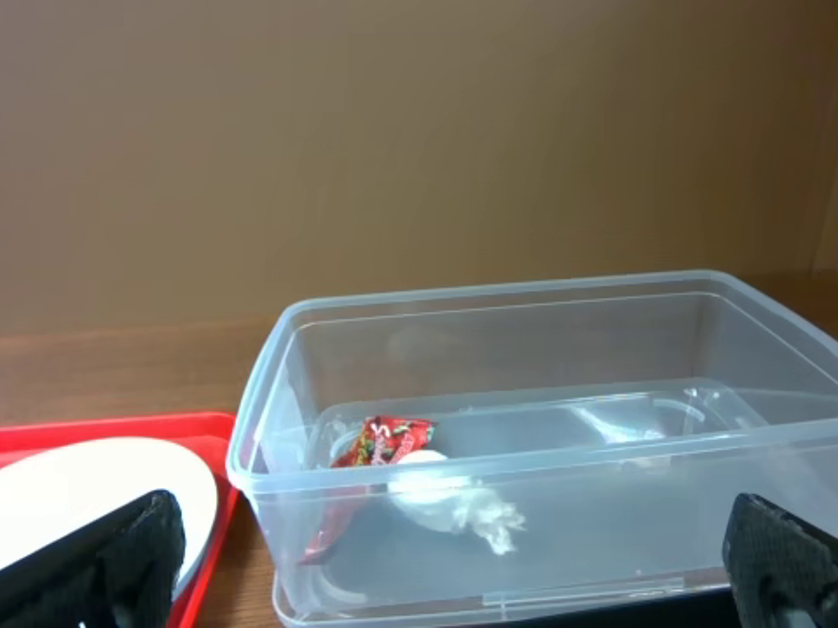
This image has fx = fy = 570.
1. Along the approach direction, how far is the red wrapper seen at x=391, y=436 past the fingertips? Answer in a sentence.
The approach depth from the fingertips to the red wrapper seen at x=391, y=436 is about 24.7cm.
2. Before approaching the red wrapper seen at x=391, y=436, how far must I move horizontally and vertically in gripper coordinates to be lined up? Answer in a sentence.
The alignment correction needed for the red wrapper seen at x=391, y=436 in the gripper's frame is 4.4cm to the left and 16.9cm down.
